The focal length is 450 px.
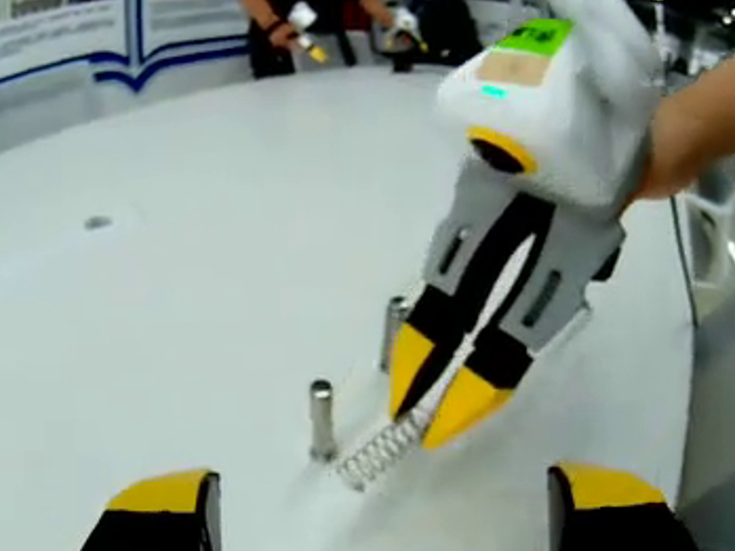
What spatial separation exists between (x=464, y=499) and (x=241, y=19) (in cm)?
273.3

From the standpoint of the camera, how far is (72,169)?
60.5 centimetres

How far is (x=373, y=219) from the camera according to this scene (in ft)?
1.597

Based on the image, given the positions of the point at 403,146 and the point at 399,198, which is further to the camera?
the point at 403,146

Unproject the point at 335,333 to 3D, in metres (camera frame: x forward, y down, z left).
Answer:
(0.331, 0.043, 0.024)

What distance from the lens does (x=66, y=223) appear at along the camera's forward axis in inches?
17.82

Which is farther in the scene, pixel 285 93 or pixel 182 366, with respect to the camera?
pixel 285 93

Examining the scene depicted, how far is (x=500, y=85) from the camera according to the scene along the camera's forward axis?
0.429 ft

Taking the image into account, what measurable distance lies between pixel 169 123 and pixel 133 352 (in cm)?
69.3

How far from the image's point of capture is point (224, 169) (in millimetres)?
601

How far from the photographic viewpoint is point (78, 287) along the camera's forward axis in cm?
35.5

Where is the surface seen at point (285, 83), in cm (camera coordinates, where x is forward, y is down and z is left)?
(121.2, -56.5, 24.4)

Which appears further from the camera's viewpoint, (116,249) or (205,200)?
(205,200)

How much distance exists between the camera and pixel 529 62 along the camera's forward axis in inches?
5.01

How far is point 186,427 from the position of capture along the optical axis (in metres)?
0.248

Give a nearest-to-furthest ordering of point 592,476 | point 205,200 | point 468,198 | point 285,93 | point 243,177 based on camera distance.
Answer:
point 592,476
point 468,198
point 205,200
point 243,177
point 285,93

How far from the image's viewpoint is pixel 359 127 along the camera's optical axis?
81.5 cm

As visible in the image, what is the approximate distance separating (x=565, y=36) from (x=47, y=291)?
0.440m

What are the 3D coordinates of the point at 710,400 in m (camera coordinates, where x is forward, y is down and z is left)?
(0.275, 0.105, -0.279)

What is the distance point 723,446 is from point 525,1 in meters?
2.800

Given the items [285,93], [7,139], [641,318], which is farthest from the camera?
[285,93]

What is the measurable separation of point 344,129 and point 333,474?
2.211 feet

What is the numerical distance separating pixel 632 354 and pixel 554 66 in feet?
0.937
